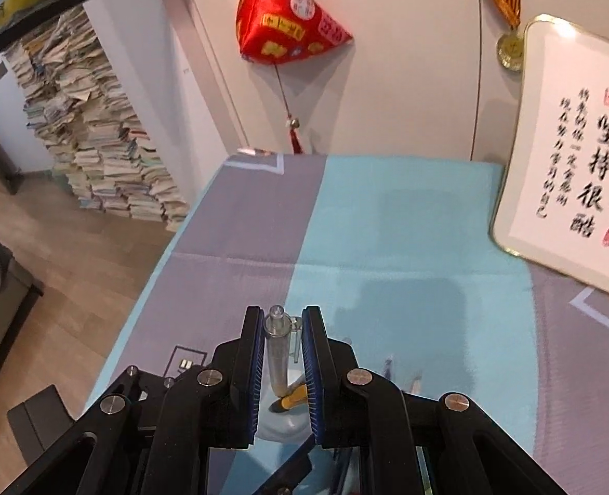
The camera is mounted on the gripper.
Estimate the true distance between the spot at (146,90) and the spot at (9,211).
243.2 centimetres

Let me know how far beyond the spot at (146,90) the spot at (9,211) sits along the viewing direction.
121.9 centimetres

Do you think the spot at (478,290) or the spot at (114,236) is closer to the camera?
The spot at (478,290)

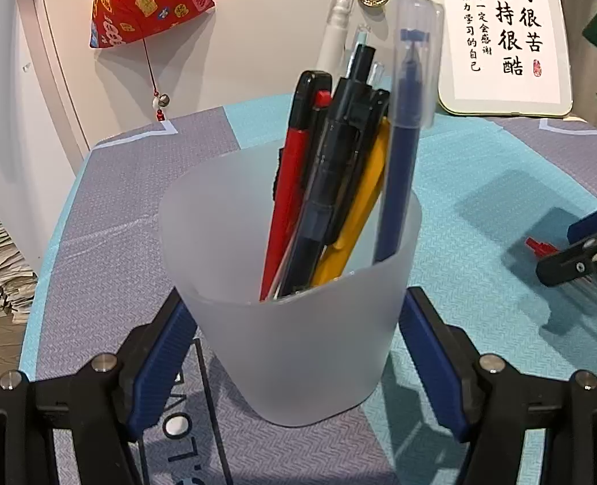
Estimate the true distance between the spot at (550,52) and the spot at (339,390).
42.5 centimetres

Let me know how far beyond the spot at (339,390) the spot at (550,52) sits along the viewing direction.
17.3 centimetres

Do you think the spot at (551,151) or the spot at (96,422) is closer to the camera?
The spot at (96,422)

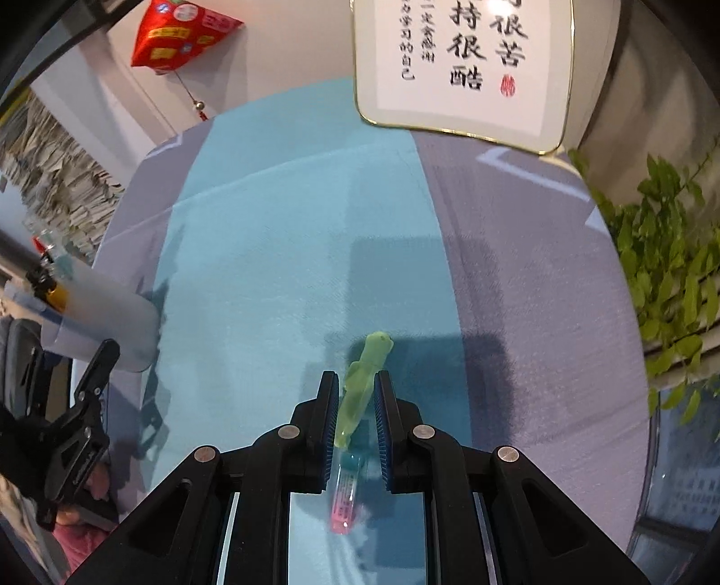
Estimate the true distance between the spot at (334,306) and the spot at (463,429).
10.5 centimetres

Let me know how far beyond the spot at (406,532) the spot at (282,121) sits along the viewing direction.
13.7 centimetres

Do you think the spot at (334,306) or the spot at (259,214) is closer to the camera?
The spot at (334,306)

